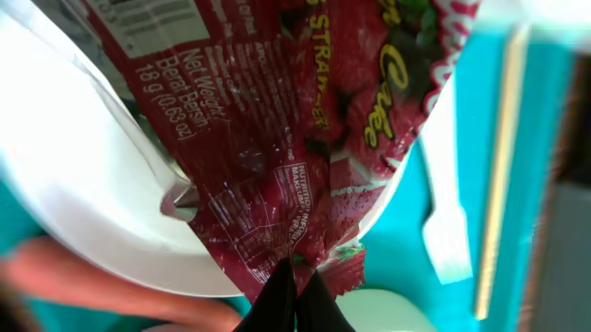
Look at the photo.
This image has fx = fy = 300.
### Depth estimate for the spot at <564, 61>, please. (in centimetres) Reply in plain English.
About 15.5 cm from the camera.

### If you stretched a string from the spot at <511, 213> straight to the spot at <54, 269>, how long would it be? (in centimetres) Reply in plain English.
I get 26.3 cm.

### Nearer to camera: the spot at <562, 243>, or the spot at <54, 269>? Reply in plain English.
The spot at <54, 269> is nearer the lens.

